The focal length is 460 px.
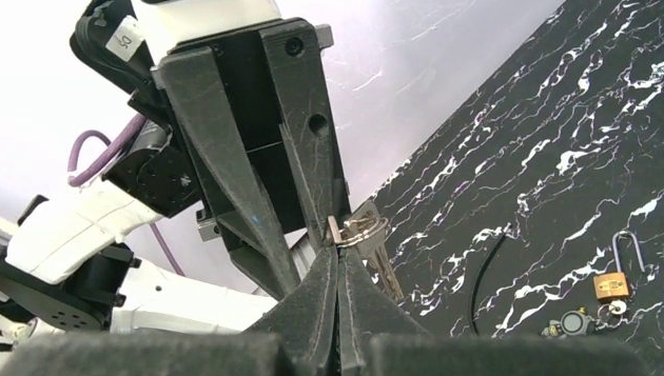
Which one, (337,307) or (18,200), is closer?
(337,307)

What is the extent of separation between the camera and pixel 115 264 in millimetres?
484

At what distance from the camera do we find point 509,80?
76.6 cm

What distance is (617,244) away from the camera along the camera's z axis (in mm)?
488

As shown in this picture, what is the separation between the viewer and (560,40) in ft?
2.431

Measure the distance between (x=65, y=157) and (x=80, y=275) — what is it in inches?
11.74

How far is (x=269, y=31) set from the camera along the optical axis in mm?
185

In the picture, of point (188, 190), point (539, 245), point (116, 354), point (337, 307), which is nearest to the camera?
point (116, 354)

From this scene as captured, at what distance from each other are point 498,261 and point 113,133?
58.0 cm

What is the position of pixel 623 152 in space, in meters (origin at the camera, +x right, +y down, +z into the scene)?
(0.358, -0.044, 0.549)

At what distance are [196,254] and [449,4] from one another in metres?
0.617

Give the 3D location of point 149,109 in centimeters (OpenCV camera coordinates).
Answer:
(-11.0, -4.7, 27.8)

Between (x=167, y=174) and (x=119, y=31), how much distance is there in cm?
9.7

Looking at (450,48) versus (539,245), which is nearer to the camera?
(539,245)

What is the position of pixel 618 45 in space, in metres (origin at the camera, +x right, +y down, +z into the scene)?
(0.417, -0.207, 0.653)

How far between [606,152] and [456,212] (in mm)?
210

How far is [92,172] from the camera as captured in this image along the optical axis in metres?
0.356

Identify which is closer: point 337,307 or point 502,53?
point 337,307

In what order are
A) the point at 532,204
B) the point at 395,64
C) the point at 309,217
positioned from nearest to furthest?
the point at 309,217 < the point at 532,204 < the point at 395,64

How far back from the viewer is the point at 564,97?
0.663m

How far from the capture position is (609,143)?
22.39 inches

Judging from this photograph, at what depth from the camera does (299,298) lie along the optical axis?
99mm

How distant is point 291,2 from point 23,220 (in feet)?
1.505
